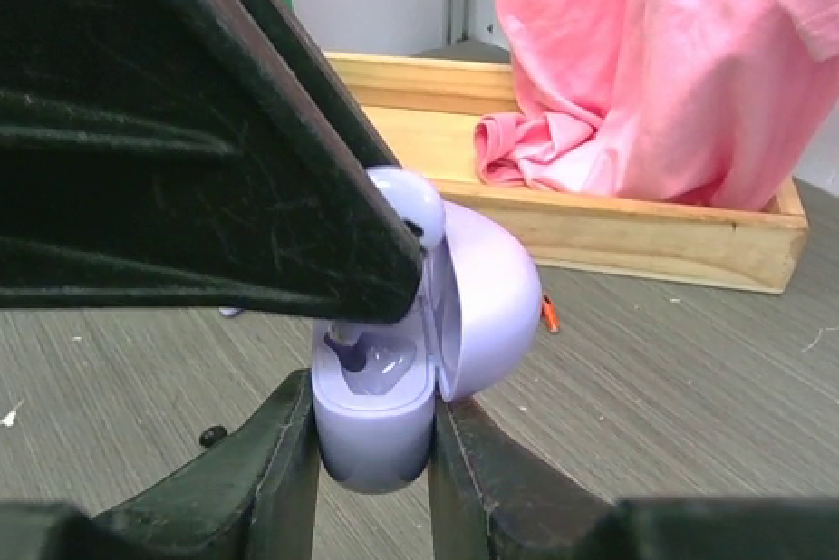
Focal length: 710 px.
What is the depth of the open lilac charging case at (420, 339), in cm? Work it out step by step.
Physical size ≈ 4.8 cm
Edge pixels: (321, 450), (513, 237)
Apparent size = √((513 - 321)² + (450 - 237)²) = 287 px
Distance from the camera = focal length × physical size / apparent size = 710 × 4.8 / 287 = 11.9 cm
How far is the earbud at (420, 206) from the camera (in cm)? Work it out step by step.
Physical size ≈ 1.3 cm
Edge pixels: (389, 167), (443, 235)
Apparent size = √((443 - 389)² + (235 - 167)²) = 87 px
Distance from the camera = focal length × physical size / apparent size = 710 × 1.3 / 87 = 10.6 cm
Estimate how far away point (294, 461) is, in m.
0.105
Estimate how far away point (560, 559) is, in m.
0.044
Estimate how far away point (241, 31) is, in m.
0.084
